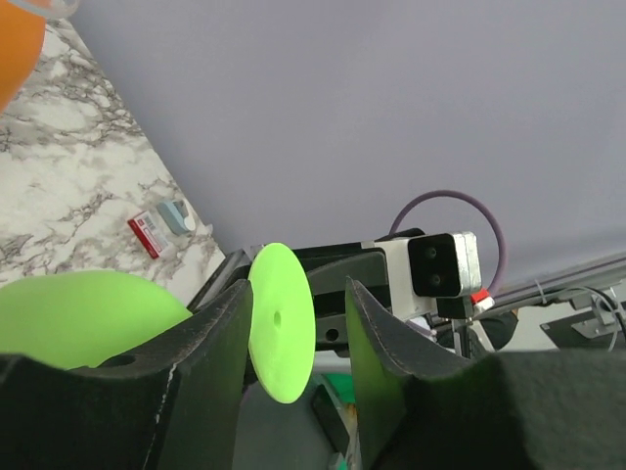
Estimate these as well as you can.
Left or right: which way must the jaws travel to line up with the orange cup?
Left
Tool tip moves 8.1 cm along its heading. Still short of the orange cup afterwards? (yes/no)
Yes
